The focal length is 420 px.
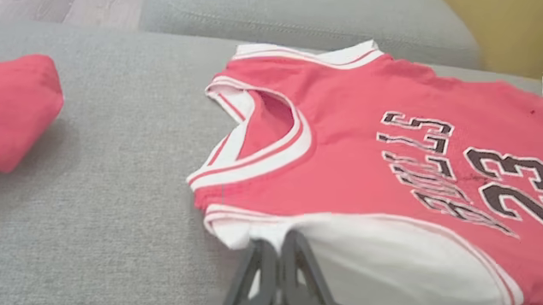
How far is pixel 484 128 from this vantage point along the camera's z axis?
0.39m

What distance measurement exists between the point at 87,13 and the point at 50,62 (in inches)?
45.18

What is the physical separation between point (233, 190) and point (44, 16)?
1.21 m

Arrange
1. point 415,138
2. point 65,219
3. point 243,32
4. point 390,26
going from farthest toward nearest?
point 390,26 > point 243,32 > point 415,138 > point 65,219

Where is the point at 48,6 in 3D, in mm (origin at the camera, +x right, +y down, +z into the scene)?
(-655, -428, 1287)

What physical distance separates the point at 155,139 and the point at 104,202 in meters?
0.07

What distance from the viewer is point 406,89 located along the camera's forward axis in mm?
420

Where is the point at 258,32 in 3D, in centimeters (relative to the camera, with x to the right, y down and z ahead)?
(-1.8, -16.9, 62.4)

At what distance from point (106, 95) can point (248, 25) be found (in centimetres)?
32.5

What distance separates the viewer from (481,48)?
0.78 metres

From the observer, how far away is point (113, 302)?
0.21 m

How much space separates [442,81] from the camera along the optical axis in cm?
44.3

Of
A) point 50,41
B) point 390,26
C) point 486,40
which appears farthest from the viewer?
point 486,40

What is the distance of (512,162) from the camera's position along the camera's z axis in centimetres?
35.2

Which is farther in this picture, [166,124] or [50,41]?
[50,41]

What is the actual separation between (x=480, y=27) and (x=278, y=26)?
1.341ft

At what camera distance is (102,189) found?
10.51 inches

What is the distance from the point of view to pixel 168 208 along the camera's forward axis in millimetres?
263

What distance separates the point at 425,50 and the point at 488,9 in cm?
19.7

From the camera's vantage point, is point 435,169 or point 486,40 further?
point 486,40

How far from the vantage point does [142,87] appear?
36.5 cm

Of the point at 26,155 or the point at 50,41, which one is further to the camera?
the point at 50,41

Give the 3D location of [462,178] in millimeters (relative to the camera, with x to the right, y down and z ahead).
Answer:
(149, 20, 322)
